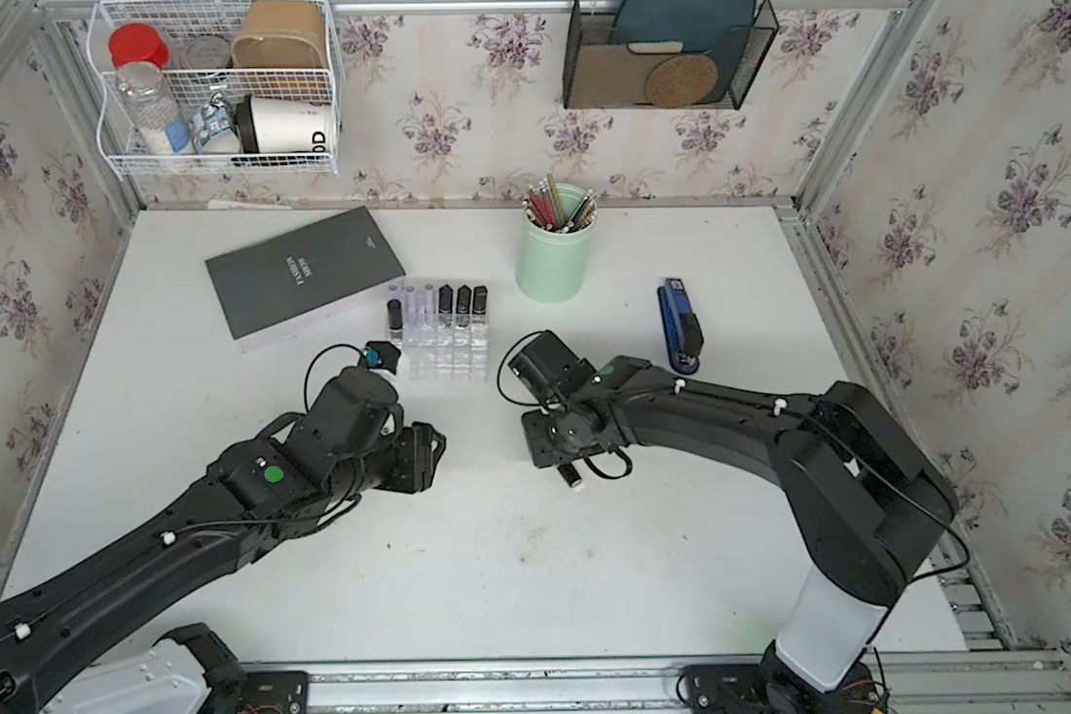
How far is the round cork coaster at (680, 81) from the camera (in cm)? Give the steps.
True span ≈ 9.6 cm
Opposite edges: (645, 91), (715, 71)
Span in pixels = √((715 − 645)² + (91 − 71)²) = 73 px
Focal length ≈ 710 px
Depth = focal length × true span / span in pixels = 710 × 9.6 / 73 = 93.4 cm
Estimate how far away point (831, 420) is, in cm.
52.7
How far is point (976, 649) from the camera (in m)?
0.797
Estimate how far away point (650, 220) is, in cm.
122.3
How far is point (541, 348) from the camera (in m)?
0.750
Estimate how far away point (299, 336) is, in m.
1.048
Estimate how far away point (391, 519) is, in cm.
88.3
